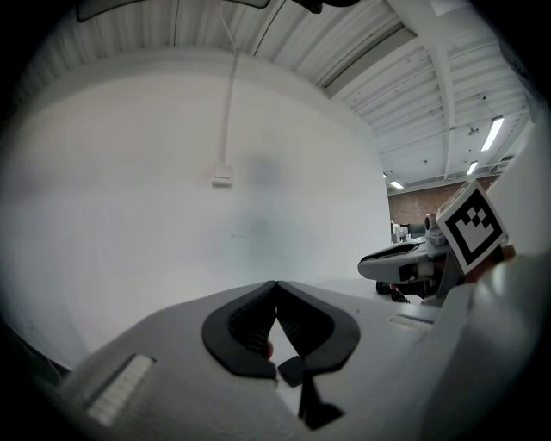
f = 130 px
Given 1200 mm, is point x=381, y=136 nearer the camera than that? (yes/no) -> No.
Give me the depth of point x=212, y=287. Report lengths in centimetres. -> 48 cm.
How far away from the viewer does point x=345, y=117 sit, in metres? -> 1.13 m.
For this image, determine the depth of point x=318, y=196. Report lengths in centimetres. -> 78 cm.
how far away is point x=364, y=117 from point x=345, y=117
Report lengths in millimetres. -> 699 mm.
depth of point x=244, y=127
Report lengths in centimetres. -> 59 cm.
